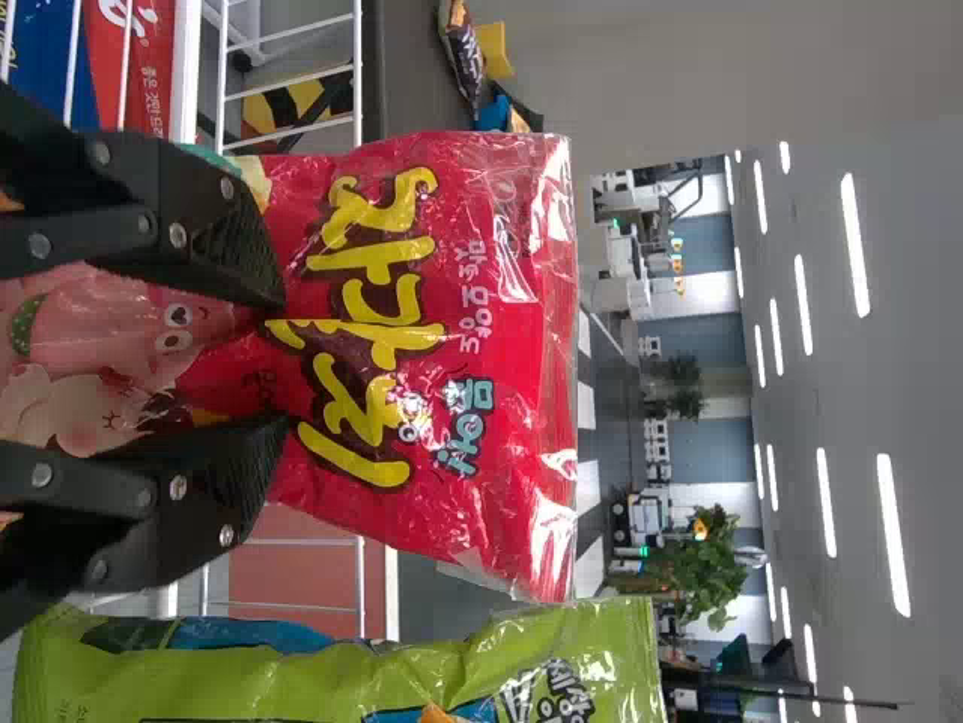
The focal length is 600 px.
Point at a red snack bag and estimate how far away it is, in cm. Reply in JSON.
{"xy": [416, 354], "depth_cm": 14.4}
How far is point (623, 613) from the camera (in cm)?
20.0
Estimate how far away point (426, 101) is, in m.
1.081
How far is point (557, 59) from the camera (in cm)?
148.3
